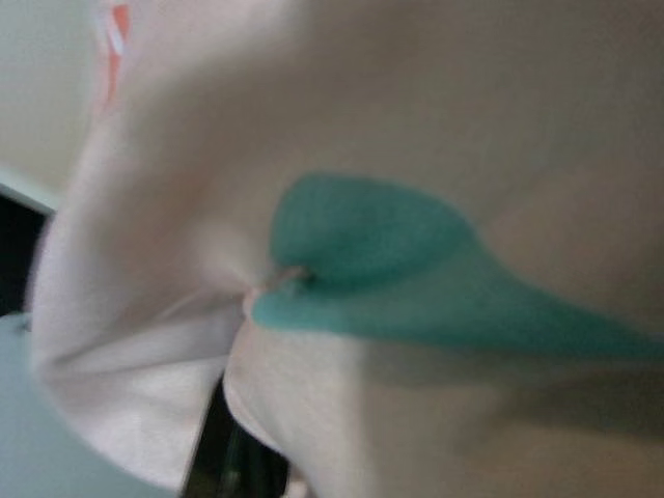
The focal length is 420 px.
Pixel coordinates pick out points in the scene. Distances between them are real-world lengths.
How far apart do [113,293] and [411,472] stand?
0.061 meters

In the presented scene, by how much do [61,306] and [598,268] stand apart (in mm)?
90

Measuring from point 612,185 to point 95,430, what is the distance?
0.111 meters

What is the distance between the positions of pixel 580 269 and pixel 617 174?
1.6cm

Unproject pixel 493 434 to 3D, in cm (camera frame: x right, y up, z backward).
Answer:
(2.4, -2.7, -6.1)

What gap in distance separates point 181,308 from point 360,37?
6.0 cm

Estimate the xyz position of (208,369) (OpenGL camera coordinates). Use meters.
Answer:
(-0.026, -0.026, -0.089)

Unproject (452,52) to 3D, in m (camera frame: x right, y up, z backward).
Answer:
(0.020, 0.032, -0.069)

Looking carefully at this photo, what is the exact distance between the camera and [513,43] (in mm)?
68

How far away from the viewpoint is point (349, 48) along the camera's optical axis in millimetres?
70

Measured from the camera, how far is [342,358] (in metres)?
0.062

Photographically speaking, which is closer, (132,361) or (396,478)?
(396,478)

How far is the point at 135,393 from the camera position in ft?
0.318

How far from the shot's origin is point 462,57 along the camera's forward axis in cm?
6.9

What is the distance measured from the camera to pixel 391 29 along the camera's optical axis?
0.228ft

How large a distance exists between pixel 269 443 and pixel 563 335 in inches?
1.99

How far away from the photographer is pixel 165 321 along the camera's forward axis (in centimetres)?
8.6

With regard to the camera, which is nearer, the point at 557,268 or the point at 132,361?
the point at 557,268

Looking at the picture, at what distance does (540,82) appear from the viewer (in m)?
0.068

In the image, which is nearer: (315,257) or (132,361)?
(315,257)

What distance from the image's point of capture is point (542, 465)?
0.191ft
